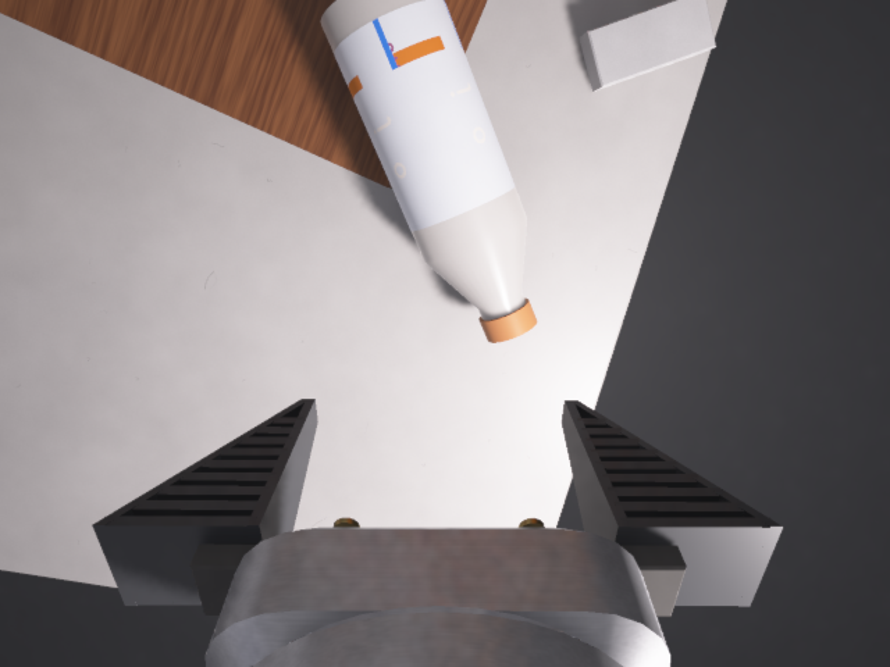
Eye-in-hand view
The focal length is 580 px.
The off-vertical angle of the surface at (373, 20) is 76°.
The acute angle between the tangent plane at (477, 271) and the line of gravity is 60°.
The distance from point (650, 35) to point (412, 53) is 5.3in.
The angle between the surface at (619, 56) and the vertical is 90°.
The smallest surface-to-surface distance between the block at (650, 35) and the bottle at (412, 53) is 2.6in.
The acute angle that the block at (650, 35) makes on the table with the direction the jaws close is 19°.
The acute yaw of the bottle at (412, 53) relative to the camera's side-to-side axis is 67°.
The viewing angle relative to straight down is 15°.
